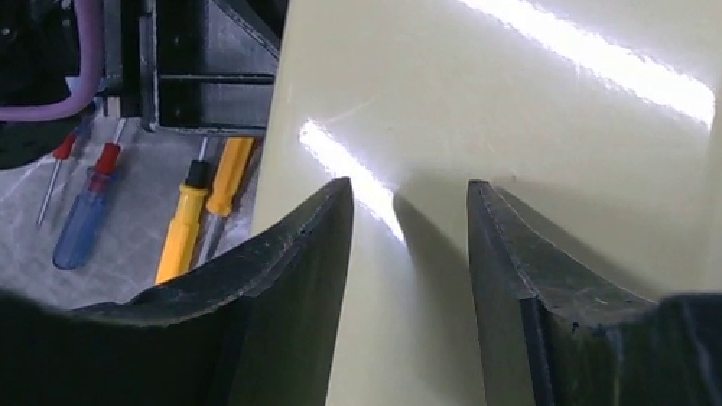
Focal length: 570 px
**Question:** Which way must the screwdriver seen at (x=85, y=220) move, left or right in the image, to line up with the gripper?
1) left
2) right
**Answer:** 2) right

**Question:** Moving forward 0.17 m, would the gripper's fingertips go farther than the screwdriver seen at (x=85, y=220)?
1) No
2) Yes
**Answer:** 2) Yes

